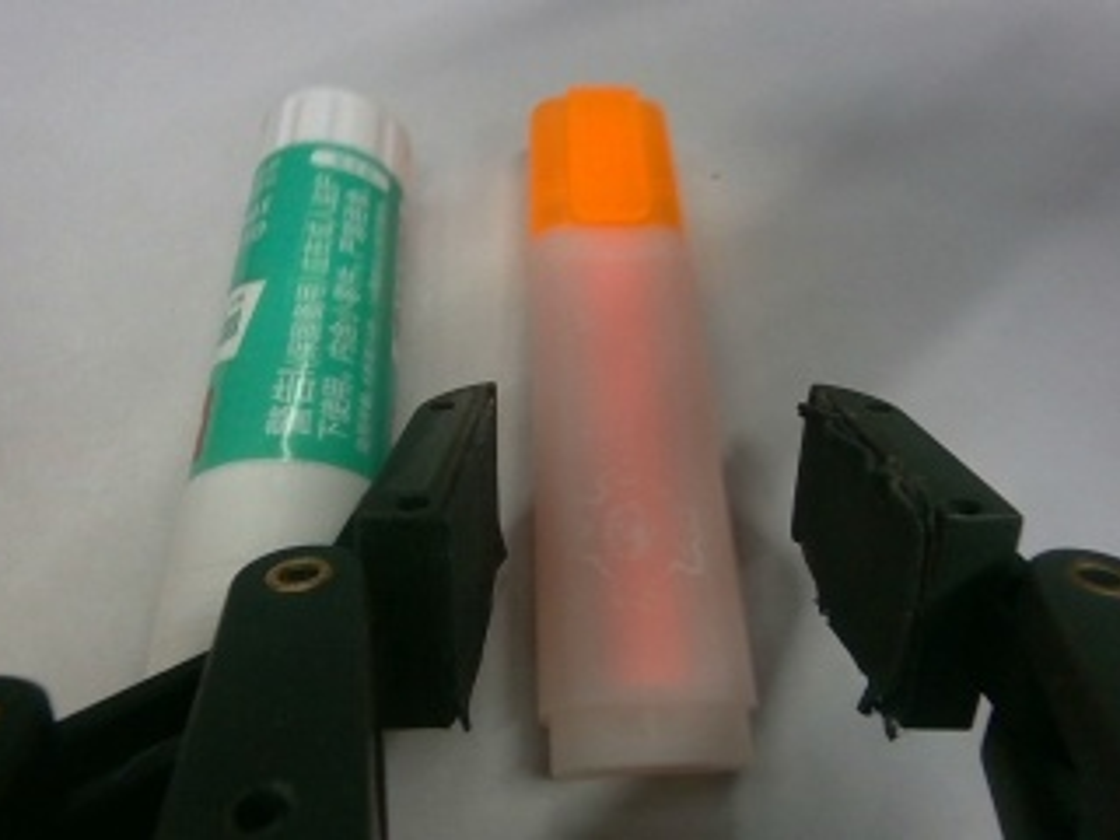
Question: The orange highlighter: how wide? Roughly is fine.
Answer: 3 centimeters

Question: Estimate the camera's range to the green-and-white glue stick. Roughly is fine.
Answer: 10 centimeters

Question: Estimate how far the green-and-white glue stick at x=306, y=316 lies from the orange highlighter at x=635, y=474 in the physical scene. Roughly is fine.
Answer: 5 centimeters

